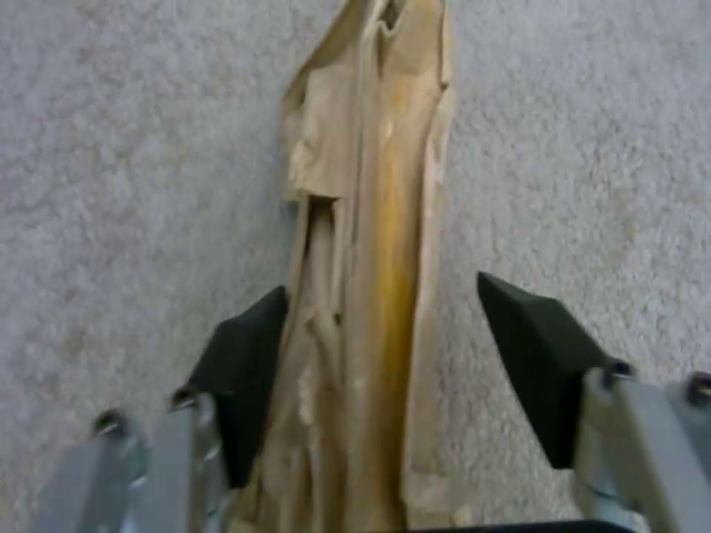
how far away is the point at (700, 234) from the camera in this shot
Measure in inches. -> around 8.0 inches
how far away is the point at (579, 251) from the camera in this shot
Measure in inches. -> around 7.1 inches
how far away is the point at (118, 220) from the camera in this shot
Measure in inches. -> around 5.3 inches
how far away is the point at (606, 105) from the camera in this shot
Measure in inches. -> around 8.5 inches
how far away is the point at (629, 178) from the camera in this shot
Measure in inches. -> around 8.0 inches
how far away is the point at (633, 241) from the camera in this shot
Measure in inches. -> around 7.5 inches
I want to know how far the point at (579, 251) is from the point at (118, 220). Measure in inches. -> around 8.1 inches
